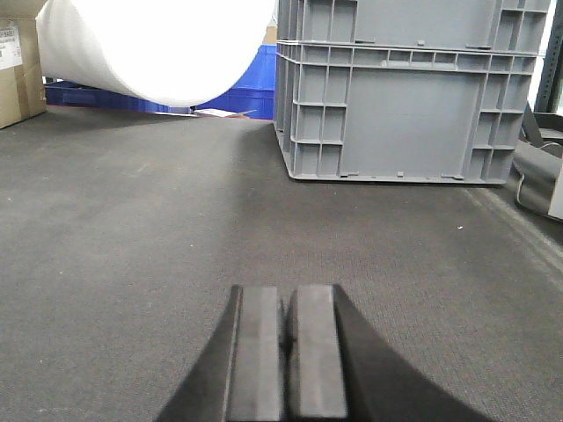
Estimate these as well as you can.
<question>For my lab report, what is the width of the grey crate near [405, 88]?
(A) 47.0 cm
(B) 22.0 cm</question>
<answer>(B)</answer>
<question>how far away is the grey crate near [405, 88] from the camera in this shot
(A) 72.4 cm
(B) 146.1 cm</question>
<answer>(A)</answer>
